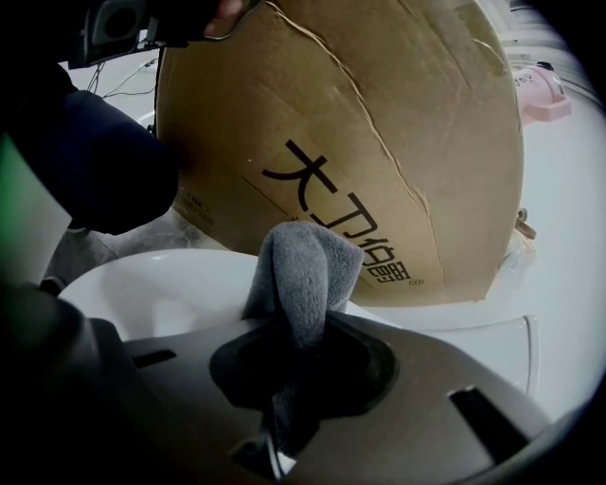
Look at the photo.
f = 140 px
> Estimate the distance from the camera to the cloth at (303,268).
0.093 meters
> What is the distance between the cloth at (303,268) and pixel (400,210), measured point to point?
0.145 meters
> Pixel (262,257) vs pixel (302,168), which is nearer the lens?
pixel (262,257)
> Compute the depth of pixel (292,314) in camera coordinates.
0.084 meters
> So how far away from us is pixel (320,118) in this picture?
0.106 meters
> which one closer to camera, pixel (400,210) or pixel (379,153)?
pixel (379,153)
